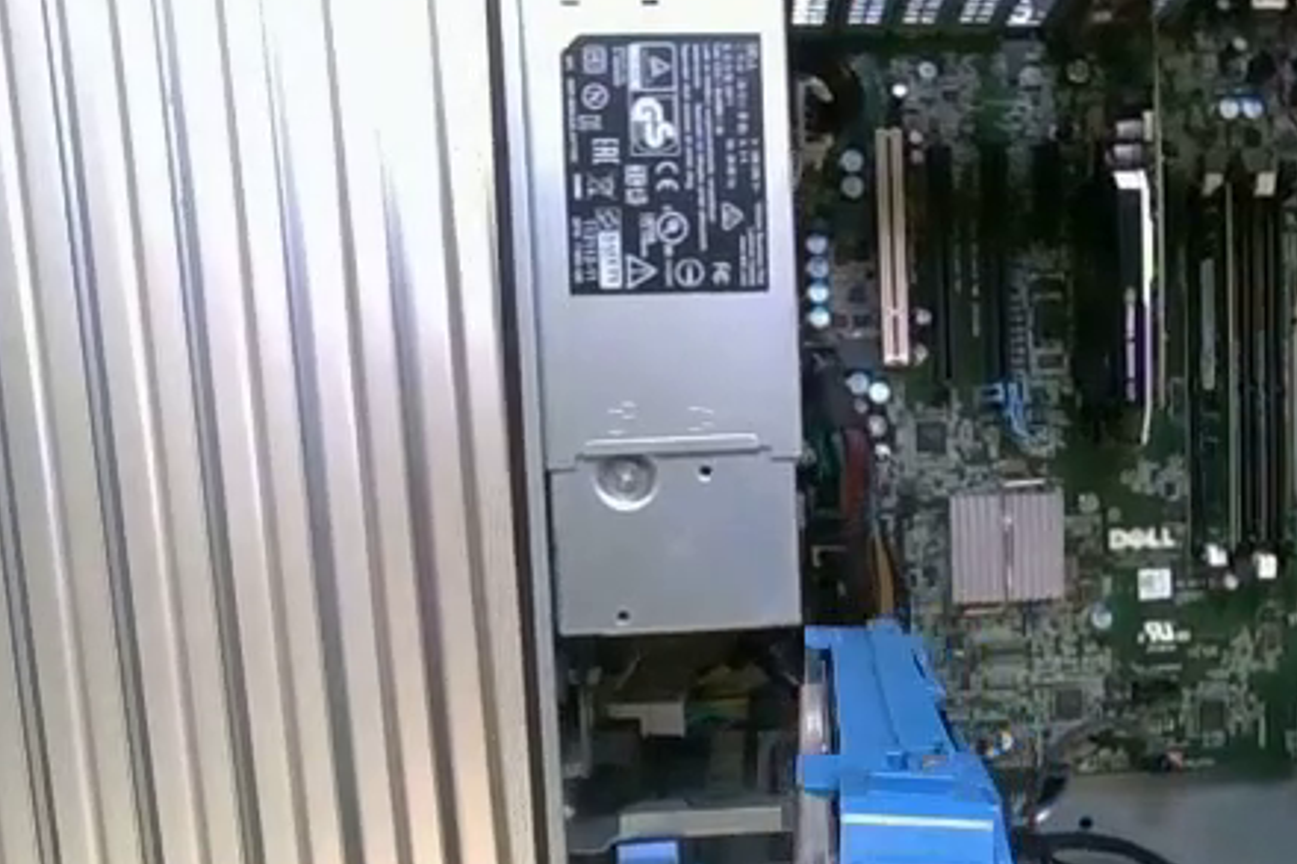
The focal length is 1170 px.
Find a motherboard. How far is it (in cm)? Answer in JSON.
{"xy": [1207, 361], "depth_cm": 44.0}
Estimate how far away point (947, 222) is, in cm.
43.8
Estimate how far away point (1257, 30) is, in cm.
43.8
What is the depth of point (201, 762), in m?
0.463
